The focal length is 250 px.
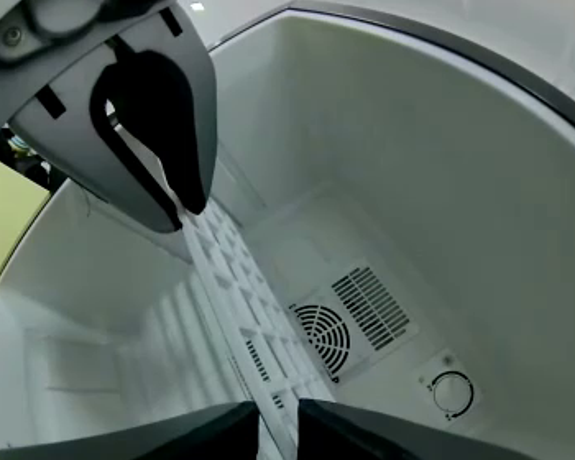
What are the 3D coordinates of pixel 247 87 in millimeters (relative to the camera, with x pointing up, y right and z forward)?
(129, -35, 215)

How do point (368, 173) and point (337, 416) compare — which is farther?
point (368, 173)

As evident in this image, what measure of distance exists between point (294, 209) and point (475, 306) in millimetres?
243

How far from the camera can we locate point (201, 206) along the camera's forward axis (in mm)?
152

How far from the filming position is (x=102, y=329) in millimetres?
272

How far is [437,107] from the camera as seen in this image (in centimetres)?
12.0

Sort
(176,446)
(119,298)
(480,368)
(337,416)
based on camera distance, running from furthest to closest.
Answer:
(119,298)
(480,368)
(337,416)
(176,446)

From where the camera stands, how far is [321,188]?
34.4 centimetres

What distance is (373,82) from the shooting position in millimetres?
155

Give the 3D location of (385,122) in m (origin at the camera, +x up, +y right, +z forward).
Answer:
(0.078, 0.069, 0.170)

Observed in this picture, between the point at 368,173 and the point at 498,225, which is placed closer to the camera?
the point at 498,225

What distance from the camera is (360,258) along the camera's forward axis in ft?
0.93

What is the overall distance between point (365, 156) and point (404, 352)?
0.641ft

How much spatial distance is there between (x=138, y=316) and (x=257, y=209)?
9.07 inches

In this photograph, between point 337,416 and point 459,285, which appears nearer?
point 337,416

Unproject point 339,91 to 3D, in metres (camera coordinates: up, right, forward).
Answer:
(0.114, 0.042, 0.195)

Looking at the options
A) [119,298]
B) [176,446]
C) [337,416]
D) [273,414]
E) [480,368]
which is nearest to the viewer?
[176,446]

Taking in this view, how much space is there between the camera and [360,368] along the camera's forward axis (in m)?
0.22

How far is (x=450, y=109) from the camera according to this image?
4.44 inches

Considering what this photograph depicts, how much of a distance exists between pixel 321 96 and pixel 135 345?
388mm

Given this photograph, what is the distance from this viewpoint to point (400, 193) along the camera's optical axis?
0.21 m

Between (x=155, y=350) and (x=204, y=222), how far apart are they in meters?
0.25

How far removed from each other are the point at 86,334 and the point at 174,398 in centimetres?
14.5
